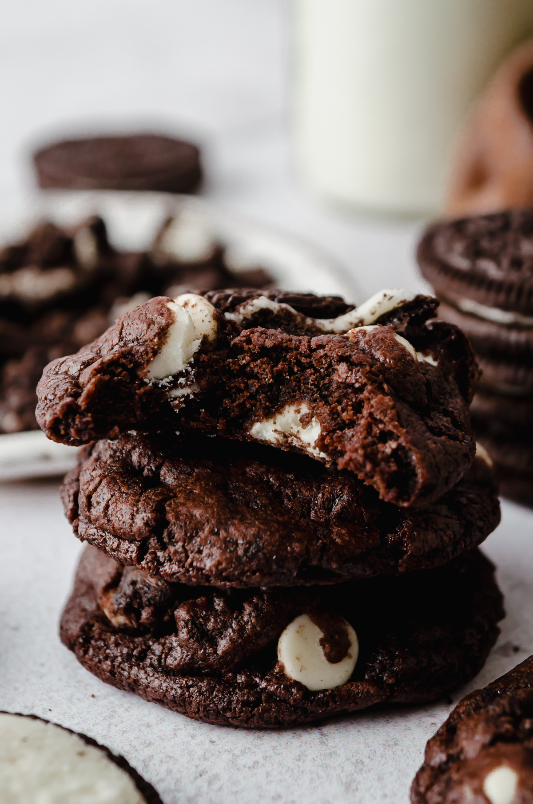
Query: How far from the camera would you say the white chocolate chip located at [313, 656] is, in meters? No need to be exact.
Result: ~0.20 meters
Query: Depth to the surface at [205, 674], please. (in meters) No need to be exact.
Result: ~0.20 meters
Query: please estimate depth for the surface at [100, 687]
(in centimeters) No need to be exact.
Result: ~21 centimeters
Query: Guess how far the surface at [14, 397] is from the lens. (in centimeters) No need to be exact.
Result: ~28 centimeters
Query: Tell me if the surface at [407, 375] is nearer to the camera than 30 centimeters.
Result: Yes
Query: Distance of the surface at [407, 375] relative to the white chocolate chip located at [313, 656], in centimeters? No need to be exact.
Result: ~4 centimeters
